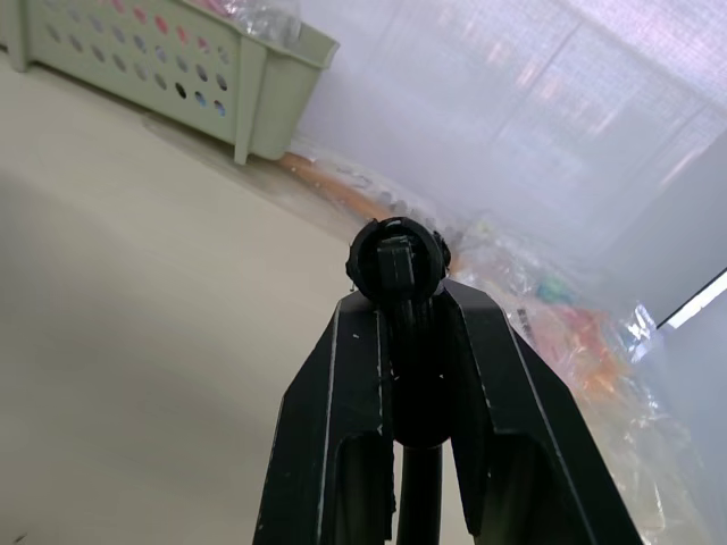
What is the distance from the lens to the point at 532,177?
2.218 feet

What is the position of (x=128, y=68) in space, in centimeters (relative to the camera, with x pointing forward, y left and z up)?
(38.1, 20.9, 17.4)

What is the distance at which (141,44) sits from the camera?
1.218 feet

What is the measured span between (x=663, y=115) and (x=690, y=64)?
0.066 metres

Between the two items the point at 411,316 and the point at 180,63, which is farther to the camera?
the point at 180,63

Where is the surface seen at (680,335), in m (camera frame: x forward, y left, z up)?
(0.726, -0.512, -0.109)

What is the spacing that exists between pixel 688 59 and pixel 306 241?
0.566 meters

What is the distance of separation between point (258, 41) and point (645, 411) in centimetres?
49.2

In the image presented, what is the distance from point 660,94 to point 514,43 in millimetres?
212

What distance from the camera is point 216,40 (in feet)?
1.218

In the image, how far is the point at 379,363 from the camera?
6.8 cm

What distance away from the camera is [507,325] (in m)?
0.074

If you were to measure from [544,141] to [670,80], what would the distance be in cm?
17.2

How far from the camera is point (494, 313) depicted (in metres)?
0.077

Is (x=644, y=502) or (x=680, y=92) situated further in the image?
(x=680, y=92)

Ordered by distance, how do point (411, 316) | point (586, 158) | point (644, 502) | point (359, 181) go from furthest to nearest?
point (586, 158) > point (359, 181) > point (644, 502) > point (411, 316)

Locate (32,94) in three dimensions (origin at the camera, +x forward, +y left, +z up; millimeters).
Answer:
(359, 278, 143)

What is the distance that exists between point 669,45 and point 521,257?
336 millimetres

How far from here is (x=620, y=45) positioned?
0.586 m

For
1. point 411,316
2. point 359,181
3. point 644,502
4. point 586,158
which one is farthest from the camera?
point 586,158

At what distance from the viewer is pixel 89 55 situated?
37.4 centimetres

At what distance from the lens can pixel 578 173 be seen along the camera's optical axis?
2.173ft

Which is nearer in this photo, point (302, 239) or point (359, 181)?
point (302, 239)
